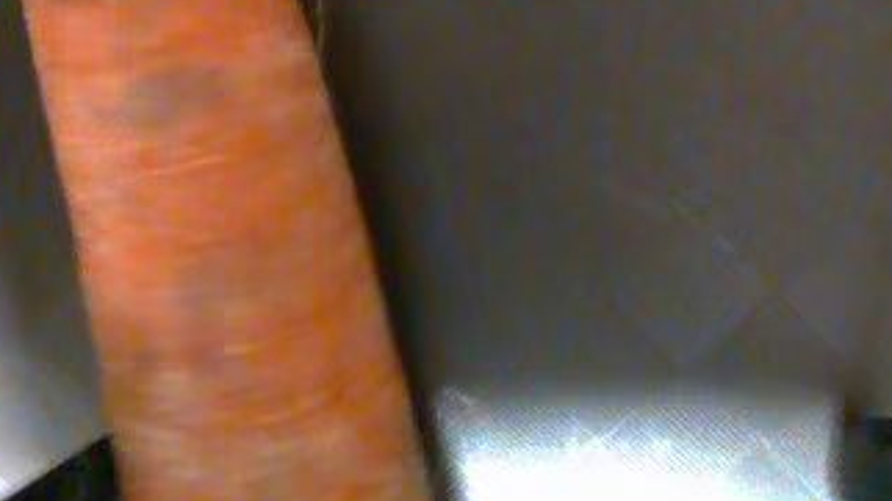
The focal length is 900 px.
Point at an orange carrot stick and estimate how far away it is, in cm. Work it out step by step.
Pixel: (253, 383)
Edges: (64, 180), (333, 127)
Span in pixels = √((333 − 64)² + (180 − 127)²) = 274 px
Actual span ≈ 2.3 cm
Distance = focal length × actual span ÷ span in pixels = 900 × 2.3 ÷ 274 = 7.6 cm
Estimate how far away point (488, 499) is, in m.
0.10
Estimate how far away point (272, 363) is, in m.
0.07
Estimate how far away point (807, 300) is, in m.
0.09
